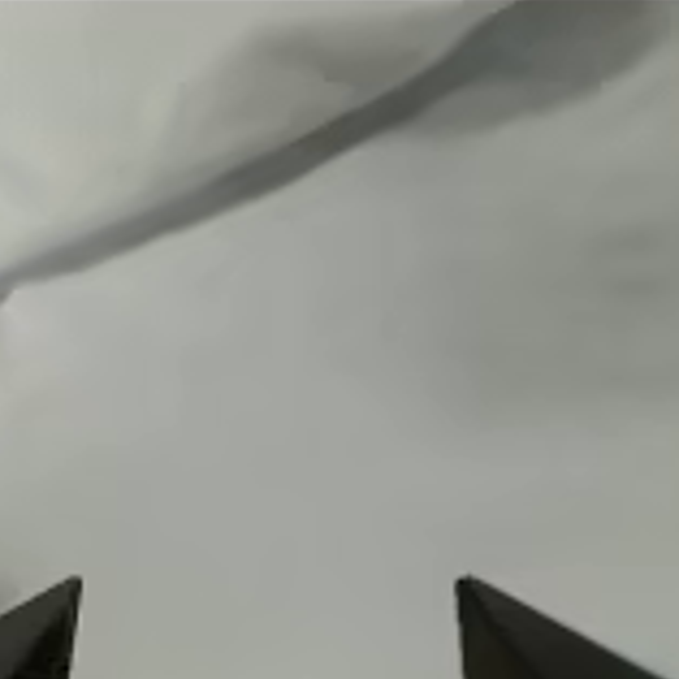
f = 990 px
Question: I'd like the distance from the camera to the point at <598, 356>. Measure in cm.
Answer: 22.9 centimetres.

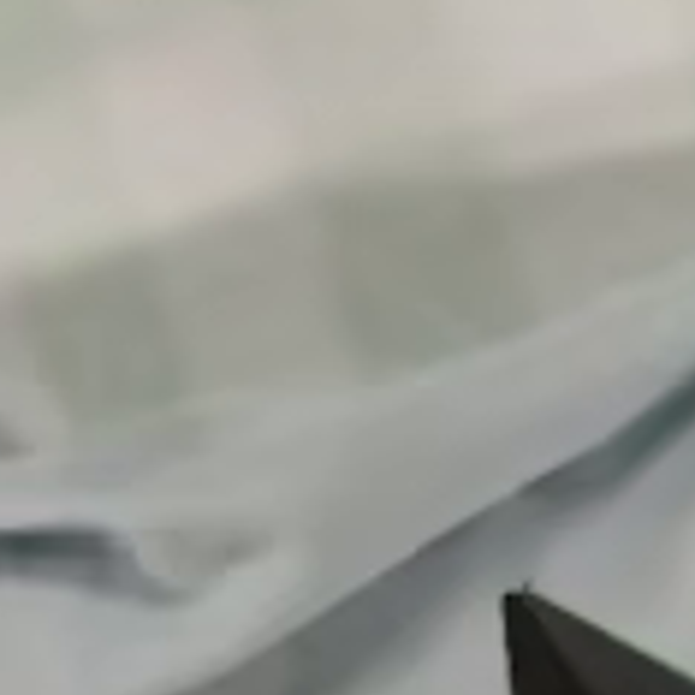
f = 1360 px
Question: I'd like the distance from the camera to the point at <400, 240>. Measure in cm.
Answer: 28.0 centimetres.

